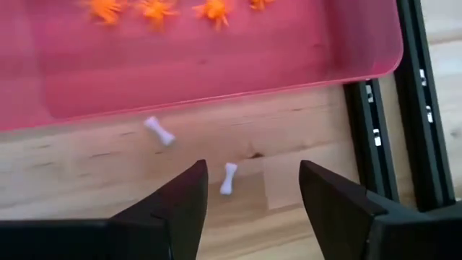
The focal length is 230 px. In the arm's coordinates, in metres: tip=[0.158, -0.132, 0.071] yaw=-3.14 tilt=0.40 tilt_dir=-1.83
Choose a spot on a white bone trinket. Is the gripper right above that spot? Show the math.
White bone trinket: at (227, 178)
Spot straight below the gripper: (237, 154)
Error right in the image ~ -0.008 m
Error up in the image ~ -0.019 m
Image right, in the arm's axes = (cos(yaw), sin(yaw)) = (cos(-3.14), sin(-3.14)) = (-1.000, -0.002)
Image up, in the arm's axes = (-sin(yaw), cos(yaw)) = (0.002, -1.000)
Move = error right * image right + error up * image up = -0.008 * (-1.000, -0.002) + (-0.019) * (0.002, -1.000) = (0.008, 0.019) m
New position = tip + move = (0.158, -0.132) + (0.008, 0.019) = (0.166, -0.113) m
Distance to move = sqrt(0.008**2 + 0.019**2) = 0.021 m
Lined up (within 0.02 m)? 0.021 >= 0.02, so no
